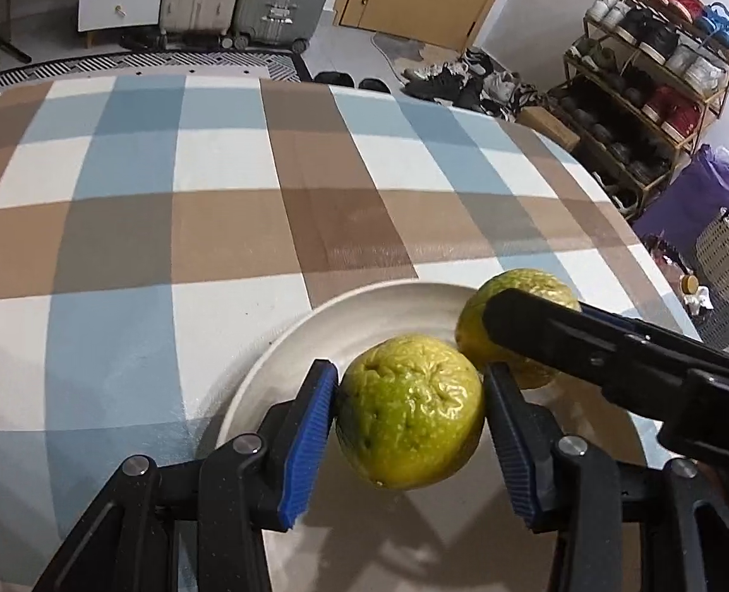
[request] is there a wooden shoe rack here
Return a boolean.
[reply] True
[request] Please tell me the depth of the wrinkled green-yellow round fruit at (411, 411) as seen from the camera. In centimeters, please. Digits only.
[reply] 9.9
